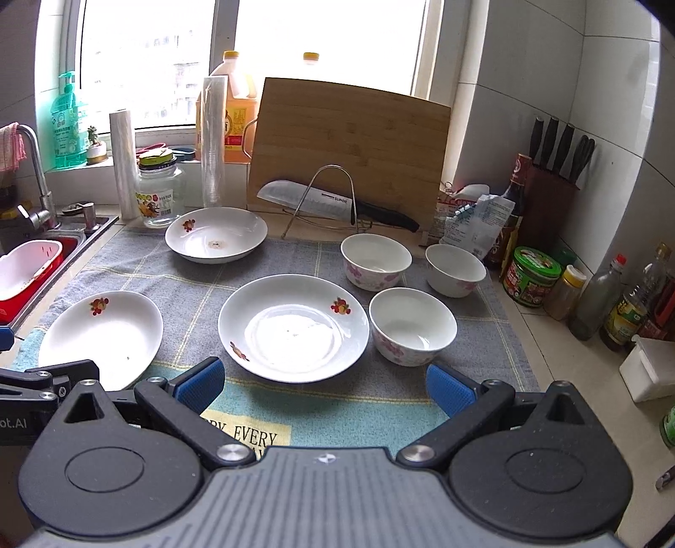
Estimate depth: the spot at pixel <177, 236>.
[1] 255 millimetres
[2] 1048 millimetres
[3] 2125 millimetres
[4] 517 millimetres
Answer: [4] 517 millimetres
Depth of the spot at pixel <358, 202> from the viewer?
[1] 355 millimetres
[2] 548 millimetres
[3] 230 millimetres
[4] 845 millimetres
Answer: [2] 548 millimetres
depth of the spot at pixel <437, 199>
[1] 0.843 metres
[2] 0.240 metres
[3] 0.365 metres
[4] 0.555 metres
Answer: [4] 0.555 metres
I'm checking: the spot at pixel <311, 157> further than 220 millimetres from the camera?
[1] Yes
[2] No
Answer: [1] Yes
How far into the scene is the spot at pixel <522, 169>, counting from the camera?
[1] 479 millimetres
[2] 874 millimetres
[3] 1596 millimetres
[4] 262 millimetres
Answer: [1] 479 millimetres
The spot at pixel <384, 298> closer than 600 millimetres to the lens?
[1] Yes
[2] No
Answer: [1] Yes
